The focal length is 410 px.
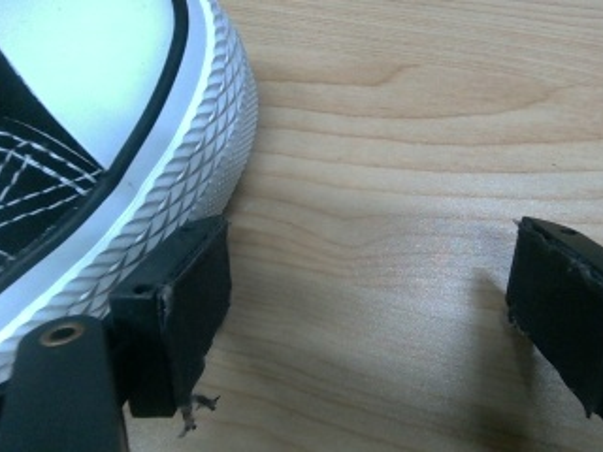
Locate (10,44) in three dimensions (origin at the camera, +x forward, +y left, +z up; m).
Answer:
(0.085, 0.057, 0.036)

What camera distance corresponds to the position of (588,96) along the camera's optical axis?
0.133 metres

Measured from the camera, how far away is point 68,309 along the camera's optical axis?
3.13 inches

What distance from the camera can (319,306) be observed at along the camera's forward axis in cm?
10.4

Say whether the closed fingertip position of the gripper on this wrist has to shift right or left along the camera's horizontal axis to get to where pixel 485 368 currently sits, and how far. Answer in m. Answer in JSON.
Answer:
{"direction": "right", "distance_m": 0.027}

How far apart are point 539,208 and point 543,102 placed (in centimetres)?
4.3

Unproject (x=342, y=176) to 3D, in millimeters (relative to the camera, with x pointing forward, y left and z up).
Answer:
(123, -12, 15)

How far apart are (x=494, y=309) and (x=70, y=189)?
3.87 inches

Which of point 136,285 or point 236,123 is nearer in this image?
point 136,285

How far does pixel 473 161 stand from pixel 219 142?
77mm

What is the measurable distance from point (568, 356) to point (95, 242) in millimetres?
89

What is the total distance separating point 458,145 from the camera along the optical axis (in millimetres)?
126

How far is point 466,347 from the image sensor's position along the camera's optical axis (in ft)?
0.317

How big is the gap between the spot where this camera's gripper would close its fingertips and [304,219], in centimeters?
1.8

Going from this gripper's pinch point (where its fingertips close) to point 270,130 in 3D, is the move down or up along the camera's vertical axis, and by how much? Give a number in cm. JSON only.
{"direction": "up", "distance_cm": 3.7}

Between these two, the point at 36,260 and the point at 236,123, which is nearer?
the point at 36,260

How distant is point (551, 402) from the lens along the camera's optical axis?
89 millimetres

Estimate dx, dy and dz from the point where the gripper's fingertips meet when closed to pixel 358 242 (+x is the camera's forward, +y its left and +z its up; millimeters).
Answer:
(0, 1, 2)

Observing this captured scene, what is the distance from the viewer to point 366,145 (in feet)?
0.419

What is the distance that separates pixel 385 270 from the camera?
107 mm

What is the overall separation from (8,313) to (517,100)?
0.489 feet

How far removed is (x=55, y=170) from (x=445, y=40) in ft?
0.446

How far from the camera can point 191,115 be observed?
8.8cm

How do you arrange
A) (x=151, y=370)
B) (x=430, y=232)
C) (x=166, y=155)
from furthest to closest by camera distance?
(x=430, y=232) → (x=166, y=155) → (x=151, y=370)

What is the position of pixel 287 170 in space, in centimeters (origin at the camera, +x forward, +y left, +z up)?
(12.5, 0.4, 1.7)

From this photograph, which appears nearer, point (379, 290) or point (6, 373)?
point (6, 373)

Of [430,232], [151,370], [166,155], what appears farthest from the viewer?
[430,232]
